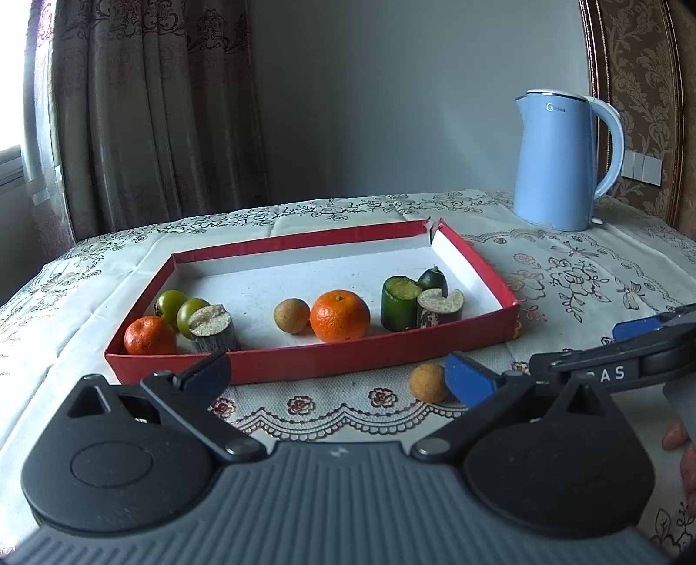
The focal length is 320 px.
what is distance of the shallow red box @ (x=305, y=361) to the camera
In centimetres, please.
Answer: 19.9 cm
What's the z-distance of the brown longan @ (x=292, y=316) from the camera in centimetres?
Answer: 24.4 cm
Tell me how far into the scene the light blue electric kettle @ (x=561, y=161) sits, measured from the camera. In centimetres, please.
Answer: 39.8 cm
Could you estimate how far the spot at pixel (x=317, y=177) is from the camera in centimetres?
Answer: 121.0 cm
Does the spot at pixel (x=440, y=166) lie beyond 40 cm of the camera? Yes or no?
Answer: yes
